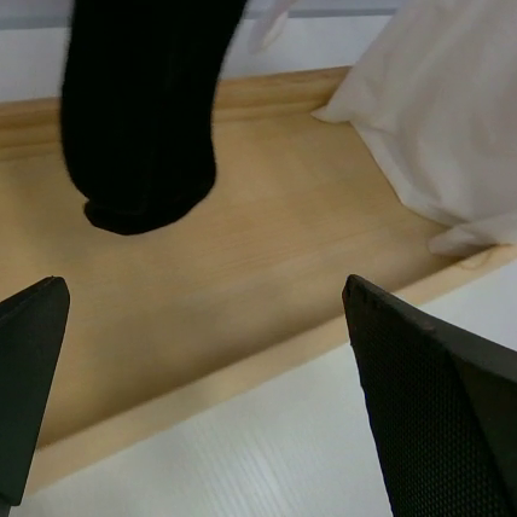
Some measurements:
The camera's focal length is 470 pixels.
Hooking the black sock at pixel <138, 88> and towing it rightward across the picture would take it which way, away from the centre or toward the centre?
=> toward the centre
To keep a napkin apart from the black sock at pixel <138, 88>, which side of the photo, right or left, should it be placed on?
=> right
If the white cloth bag at pixel <460, 99> were pushed to the left in the image, would it end up nearer the photo's centre?
=> yes
Looking at a transparency of this image from the side where it reads correctly, is the white cloth bag at pixel <460, 99> to the left or right?
=> right
